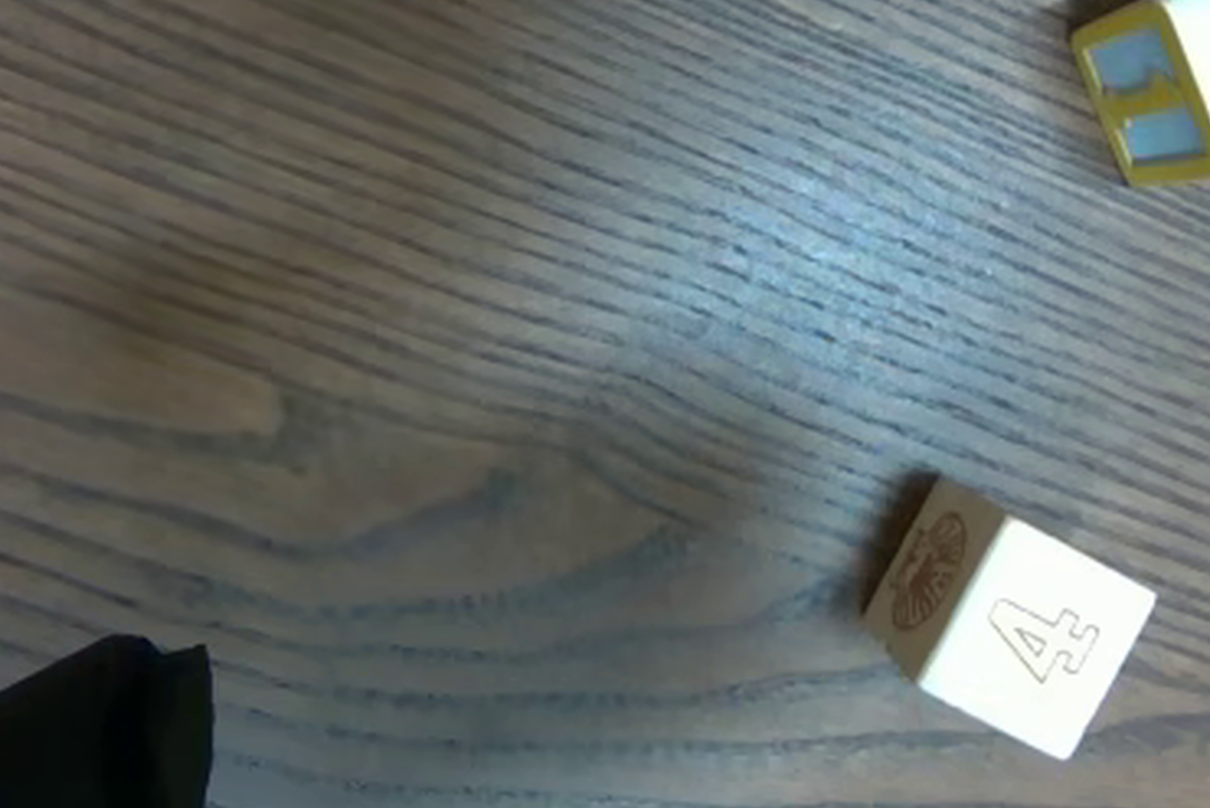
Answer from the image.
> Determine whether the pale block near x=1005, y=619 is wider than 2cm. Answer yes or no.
yes
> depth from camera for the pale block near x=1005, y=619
It's roughly 16.3cm from the lens.
